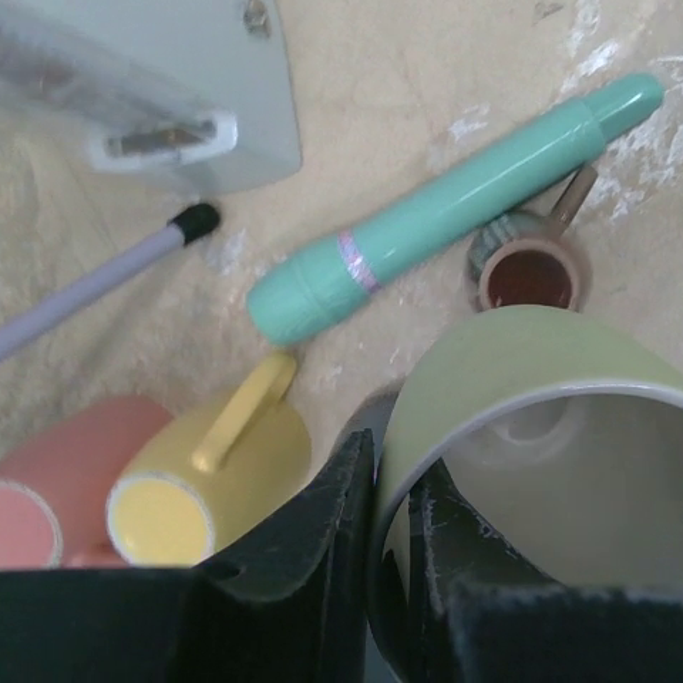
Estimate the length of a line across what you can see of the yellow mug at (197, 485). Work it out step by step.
Actual size ≈ 11.8 cm
Edge pixels: (115, 548), (295, 411)
Size in the image = √((295 - 115)² + (548 - 411)²) = 226 px
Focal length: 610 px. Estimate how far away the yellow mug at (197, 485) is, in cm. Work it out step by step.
Distance = focal length · actual size / size in the image = 610 · 11.8 / 226 = 31.8 cm
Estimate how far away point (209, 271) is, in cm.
36.4
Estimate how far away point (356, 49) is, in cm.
32.6
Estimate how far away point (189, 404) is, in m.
0.39
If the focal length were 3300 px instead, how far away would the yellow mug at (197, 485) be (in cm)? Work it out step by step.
Distance = focal length · actual size / size in the image = 3300 · 11.8 / 226 = 172.3 cm
